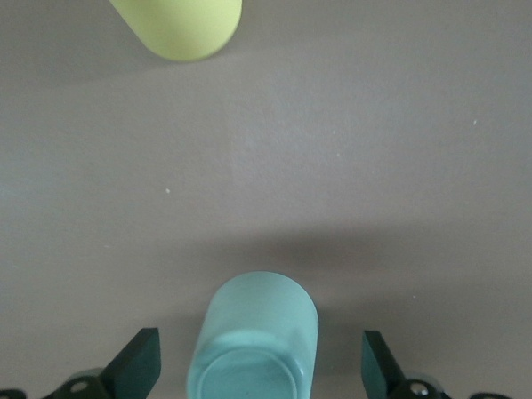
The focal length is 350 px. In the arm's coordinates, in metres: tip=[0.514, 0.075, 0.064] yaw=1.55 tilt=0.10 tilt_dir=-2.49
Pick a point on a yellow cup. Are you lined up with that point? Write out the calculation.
Yellow cup: pixel (181, 30)
Spot straight below the gripper: (264, 339)
Gap right in the image ≈ -0.048 m
Gap up in the image ≈ 0.162 m
Image right, in the arm's axes = (cos(yaw), sin(yaw)) = (cos(1.55), sin(1.55)) = (0.021, 1.000)
Image up, in the arm's axes = (-sin(yaw), cos(yaw)) = (-1.000, 0.021)
Move = gap right × image right + gap up × image up = -0.048 × (0.021, 1.000) + 0.162 × (-1.000, 0.021) = (-0.163, -0.045) m
New position = tip + move = (0.514, 0.075) + (-0.163, -0.045) = (0.351, 0.030) m
Length of the move = √((-0.163)² + (-0.045)²) = 0.169 m
Lined up (within 0.02 m)? 0.169 ≥ 0.02, so no
